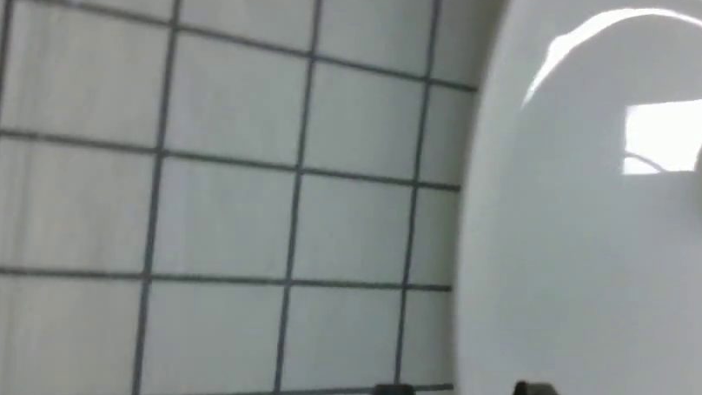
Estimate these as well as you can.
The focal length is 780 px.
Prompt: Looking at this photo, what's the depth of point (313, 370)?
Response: About 29.3 cm.

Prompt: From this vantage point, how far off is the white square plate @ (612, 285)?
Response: About 34.4 cm.

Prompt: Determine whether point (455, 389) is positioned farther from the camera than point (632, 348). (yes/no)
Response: No.

